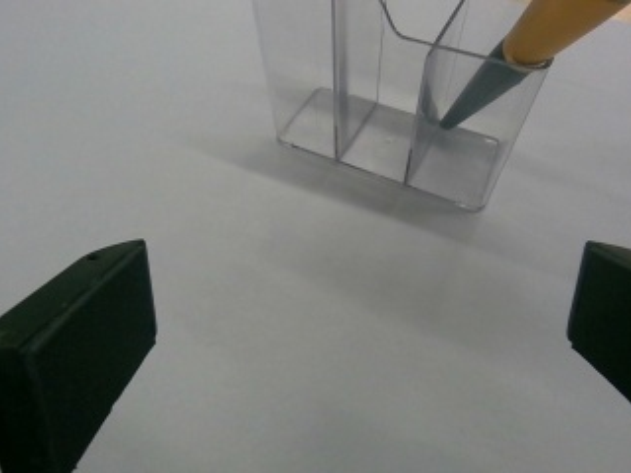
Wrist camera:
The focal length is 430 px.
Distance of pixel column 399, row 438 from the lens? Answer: 16.8 centimeters
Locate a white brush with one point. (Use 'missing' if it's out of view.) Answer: missing
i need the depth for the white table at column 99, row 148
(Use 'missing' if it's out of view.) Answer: 26.7 centimeters
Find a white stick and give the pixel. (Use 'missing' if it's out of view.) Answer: missing
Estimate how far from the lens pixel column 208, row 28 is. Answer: 33.5 centimeters
